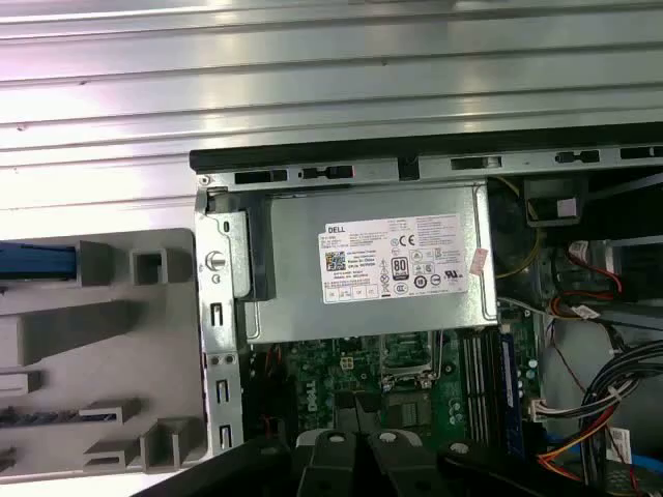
Please estimate how far point (51, 77) lies from point (332, 409). Use centimetres. No need to be exact. Answer in JSON.
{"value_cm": 40}
Please estimate how far point (35, 448) lies from point (153, 176). Use centimetres. No need to be exact. Answer in JSON.
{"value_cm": 26}
Please estimate how far point (588, 93) lies from point (56, 67). Use centimetres. No need to be exact. Answer in JSON.
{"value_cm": 50}
How far back from the lens is point (56, 67), in centimetres? No need to be exact. Answer in JSON.
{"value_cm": 38}
Work out how far point (332, 409) is from the camera's viewpoint. Use centimetres. No need to be exact. Answer in JSON.
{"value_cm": 36}
From where this photo was taken, how far away is point (153, 176), in centimetres? No need to be exact. Answer in JSON.
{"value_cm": 37}
please estimate depth for point (588, 93)
Use centimetres. No need to be exact. Answer in JSON.
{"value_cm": 38}
Give me the depth of point (35, 448). Use centimetres. No need to be exact. Answer in JSON.
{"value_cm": 35}
